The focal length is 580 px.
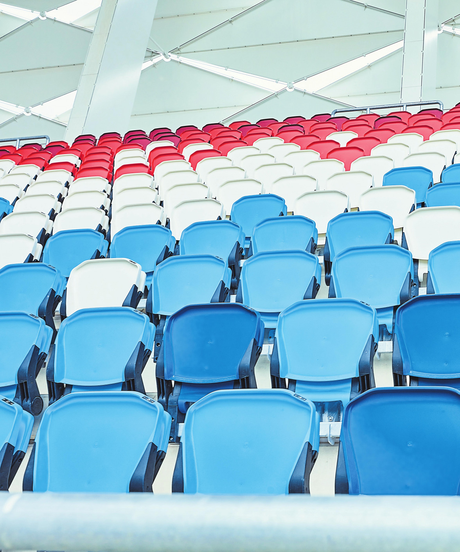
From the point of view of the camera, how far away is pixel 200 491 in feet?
7.62

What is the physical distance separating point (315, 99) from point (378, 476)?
14751 mm

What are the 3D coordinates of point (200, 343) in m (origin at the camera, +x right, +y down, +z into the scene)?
(-0.16, 0.36, 3.15)

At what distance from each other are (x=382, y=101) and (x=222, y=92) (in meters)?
4.34

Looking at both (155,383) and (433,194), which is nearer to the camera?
(155,383)

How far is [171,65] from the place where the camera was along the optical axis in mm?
16312

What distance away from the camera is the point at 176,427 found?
298 centimetres

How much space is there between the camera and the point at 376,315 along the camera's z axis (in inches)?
118

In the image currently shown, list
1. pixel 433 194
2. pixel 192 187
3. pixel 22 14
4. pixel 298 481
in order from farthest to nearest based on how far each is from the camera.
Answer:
pixel 22 14, pixel 192 187, pixel 433 194, pixel 298 481

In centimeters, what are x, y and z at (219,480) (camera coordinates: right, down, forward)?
(-4, 82, 232)

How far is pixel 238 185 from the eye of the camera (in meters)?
6.16

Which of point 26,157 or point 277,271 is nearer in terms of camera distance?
point 277,271

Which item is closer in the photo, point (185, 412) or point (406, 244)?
point (185, 412)

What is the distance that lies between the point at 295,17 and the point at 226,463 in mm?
15542

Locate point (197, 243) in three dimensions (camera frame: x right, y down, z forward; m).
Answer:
(-0.27, -0.27, 4.88)

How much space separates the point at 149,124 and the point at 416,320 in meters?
14.5

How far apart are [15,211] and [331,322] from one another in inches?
179

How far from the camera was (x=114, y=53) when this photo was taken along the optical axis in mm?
12586

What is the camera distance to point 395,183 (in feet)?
18.7

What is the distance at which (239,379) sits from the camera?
3.02 metres

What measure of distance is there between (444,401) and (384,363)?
1.34 meters

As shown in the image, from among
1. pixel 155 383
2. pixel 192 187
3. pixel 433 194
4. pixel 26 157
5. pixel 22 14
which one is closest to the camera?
pixel 155 383

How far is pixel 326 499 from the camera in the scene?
0.59m
